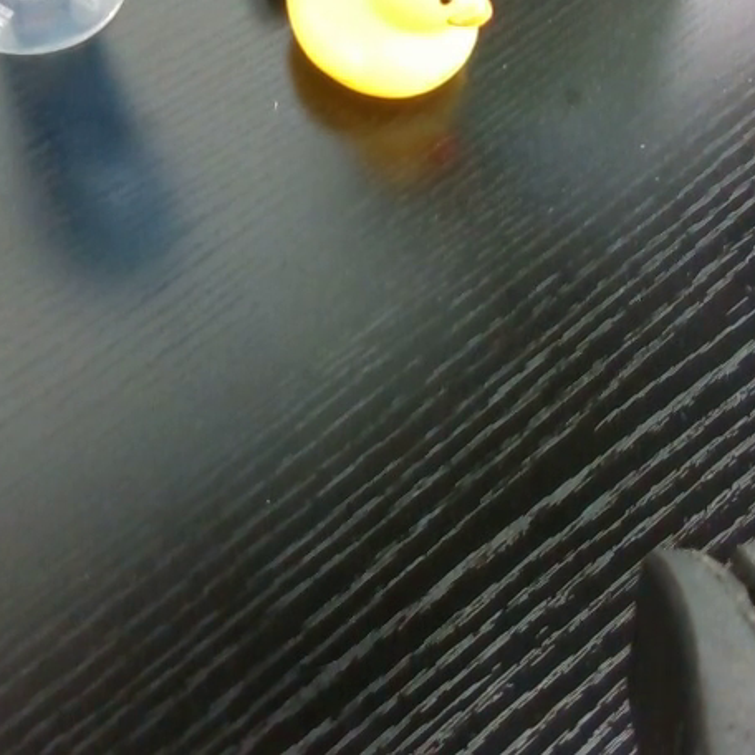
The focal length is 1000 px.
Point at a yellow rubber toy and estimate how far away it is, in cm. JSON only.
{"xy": [389, 27], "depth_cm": 23.5}
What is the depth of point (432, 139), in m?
0.250
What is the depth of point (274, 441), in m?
0.211
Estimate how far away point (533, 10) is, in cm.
27.1
